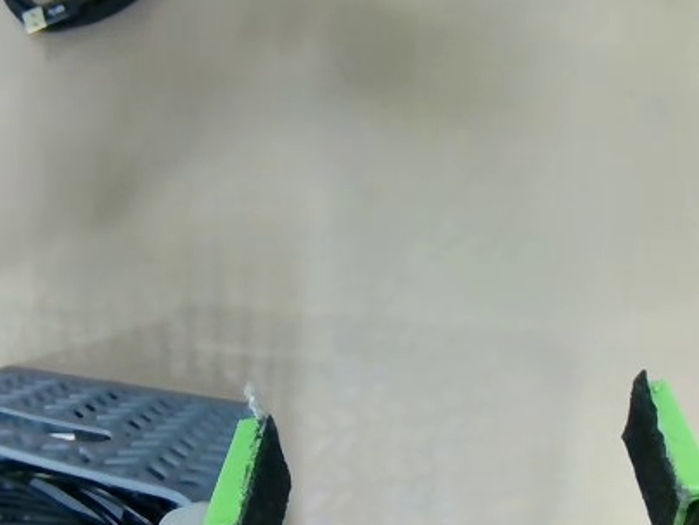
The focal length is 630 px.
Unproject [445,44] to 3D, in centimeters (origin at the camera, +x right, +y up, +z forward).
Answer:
(4.9, 11.1, 30.5)

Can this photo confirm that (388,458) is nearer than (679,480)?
No

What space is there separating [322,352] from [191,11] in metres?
0.201

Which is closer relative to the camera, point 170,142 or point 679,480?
point 679,480

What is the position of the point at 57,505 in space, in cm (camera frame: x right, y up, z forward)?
(-16.7, -13.8, 31.4)

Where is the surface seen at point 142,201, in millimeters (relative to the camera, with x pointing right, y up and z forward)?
(-116, 34, 339)

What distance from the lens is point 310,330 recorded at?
332 mm

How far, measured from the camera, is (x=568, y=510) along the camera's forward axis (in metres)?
0.321

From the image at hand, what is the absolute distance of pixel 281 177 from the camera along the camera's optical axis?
325 mm

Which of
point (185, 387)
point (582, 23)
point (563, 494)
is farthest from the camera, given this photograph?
point (185, 387)

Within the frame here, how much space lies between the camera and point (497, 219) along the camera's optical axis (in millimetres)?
311

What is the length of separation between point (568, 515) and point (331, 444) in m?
0.142

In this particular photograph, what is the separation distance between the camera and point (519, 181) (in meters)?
0.307

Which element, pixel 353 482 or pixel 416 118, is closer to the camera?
pixel 416 118

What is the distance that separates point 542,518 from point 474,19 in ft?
0.897

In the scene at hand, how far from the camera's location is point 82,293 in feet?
1.154

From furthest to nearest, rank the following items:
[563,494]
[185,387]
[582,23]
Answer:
[185,387] > [563,494] > [582,23]

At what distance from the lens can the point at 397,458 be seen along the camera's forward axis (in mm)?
333

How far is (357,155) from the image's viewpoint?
1.043 feet

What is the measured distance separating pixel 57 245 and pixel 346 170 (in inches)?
7.11

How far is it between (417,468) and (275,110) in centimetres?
20.8

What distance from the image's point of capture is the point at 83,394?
32.6cm

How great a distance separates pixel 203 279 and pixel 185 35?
136 mm
